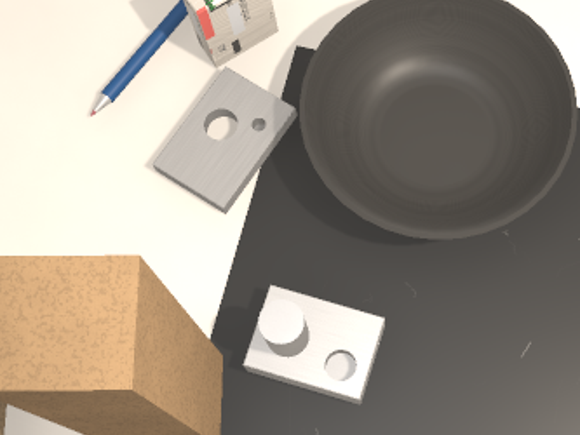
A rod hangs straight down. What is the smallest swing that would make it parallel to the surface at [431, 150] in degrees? 90 deg
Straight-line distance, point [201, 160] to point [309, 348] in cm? 13 centimeters
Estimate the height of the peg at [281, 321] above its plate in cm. 3 centimeters
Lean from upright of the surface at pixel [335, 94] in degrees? 41 deg
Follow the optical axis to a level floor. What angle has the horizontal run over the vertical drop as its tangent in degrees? 20 deg
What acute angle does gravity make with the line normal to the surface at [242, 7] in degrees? 90 deg
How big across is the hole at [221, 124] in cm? 2 centimeters
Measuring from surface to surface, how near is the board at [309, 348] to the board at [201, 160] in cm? 6 centimeters
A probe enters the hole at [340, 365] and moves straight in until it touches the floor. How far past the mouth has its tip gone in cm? 1 centimeter
